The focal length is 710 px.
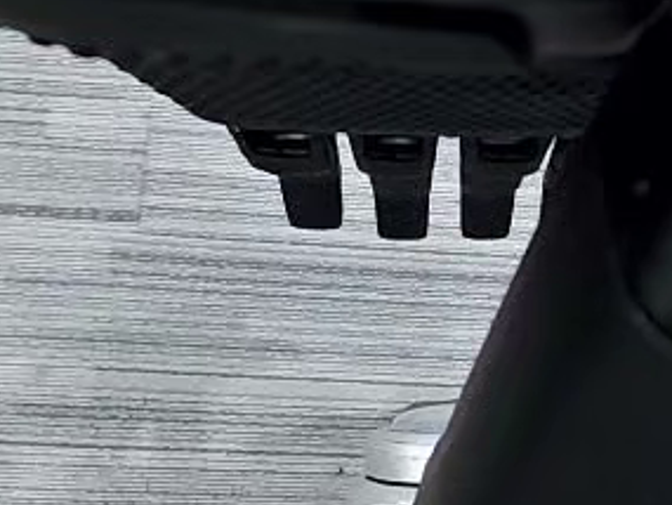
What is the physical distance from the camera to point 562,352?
0.061 metres

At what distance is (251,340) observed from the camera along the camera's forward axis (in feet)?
2.122

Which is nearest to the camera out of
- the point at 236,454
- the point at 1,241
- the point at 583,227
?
the point at 583,227

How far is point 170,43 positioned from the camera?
7.4 cm

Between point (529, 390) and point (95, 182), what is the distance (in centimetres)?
67.6

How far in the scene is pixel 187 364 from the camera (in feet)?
2.117

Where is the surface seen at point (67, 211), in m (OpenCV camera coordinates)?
(-0.234, -0.033, 0.692)

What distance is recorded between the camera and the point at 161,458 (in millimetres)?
625

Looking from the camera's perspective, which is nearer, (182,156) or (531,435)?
(531,435)

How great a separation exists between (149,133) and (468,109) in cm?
66.0

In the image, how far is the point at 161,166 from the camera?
699 millimetres

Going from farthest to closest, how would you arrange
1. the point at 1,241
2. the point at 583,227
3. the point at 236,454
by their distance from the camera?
the point at 1,241
the point at 236,454
the point at 583,227

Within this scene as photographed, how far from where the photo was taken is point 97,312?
664 mm

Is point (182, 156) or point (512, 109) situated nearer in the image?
point (512, 109)

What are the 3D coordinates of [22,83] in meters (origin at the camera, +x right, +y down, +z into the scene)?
(-0.279, -0.149, 0.728)

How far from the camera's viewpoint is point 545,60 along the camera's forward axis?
6.2cm

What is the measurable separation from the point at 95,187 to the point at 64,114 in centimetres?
7.6

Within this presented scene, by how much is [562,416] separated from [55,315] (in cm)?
65.8

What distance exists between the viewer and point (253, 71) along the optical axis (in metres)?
0.079

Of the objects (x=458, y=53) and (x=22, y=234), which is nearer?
(x=458, y=53)

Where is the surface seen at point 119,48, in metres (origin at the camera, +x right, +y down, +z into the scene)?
(-0.020, -0.019, 0.075)

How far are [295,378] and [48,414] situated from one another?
0.682ft

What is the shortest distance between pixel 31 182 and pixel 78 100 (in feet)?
0.286
